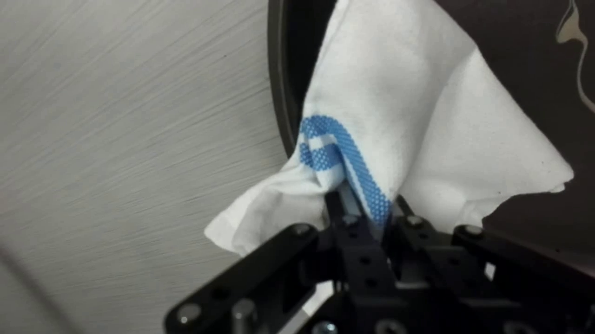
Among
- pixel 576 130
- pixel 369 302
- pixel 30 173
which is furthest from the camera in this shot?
pixel 30 173

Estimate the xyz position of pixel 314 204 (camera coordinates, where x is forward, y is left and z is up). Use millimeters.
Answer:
(162, -7, -17)

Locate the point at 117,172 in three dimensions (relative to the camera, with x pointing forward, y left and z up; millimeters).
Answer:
(310, 165, -3)

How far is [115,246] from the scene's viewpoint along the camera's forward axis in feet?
1.22

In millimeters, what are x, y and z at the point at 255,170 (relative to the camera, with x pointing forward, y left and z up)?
(254, 32, -1)

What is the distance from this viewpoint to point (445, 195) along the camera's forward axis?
156 mm

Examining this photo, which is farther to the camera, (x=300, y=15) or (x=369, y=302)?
(x=300, y=15)

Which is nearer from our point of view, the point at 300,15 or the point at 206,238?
the point at 300,15

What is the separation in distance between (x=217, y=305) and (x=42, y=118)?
318 mm

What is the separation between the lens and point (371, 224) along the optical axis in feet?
0.45

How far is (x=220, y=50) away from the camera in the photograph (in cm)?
21.7

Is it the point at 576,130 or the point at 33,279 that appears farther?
the point at 33,279

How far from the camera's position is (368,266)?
3.74 inches

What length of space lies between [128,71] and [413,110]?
210 mm

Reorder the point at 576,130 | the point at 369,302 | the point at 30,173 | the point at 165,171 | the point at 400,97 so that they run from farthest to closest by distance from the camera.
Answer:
the point at 30,173 > the point at 165,171 > the point at 576,130 > the point at 400,97 > the point at 369,302

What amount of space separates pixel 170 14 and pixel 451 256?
0.694ft

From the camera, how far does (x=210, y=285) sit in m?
0.09

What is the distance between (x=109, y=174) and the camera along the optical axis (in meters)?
0.32

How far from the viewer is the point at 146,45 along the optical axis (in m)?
0.23

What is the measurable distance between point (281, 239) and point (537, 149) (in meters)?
0.11

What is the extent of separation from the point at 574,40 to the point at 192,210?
0.916 feet

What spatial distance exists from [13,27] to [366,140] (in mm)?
295

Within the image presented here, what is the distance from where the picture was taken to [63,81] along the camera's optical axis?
0.28m
